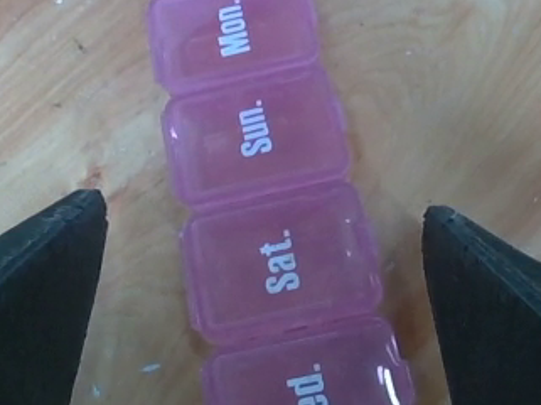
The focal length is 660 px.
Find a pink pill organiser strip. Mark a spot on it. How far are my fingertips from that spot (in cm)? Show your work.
Where the fingertips would meet: at (263, 216), depth ~ 14.9 cm
Pink pill organiser strip: at (307, 373), depth ~ 12.7 cm
Forward = object depth - fingertip depth = 12.7 - 14.9 = -2.2 cm
Right of the fingertips ~ 0.9 cm
Down from the fingertips ~ 2.8 cm
Distance = sqrt(forward**2 + right**2 + down**2) = sqrt((-2.2)**2 + 0.9**2 + 2.8**2) = 3.7 cm
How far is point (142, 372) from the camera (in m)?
0.152
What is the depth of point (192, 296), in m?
0.136
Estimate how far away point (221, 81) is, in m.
0.152
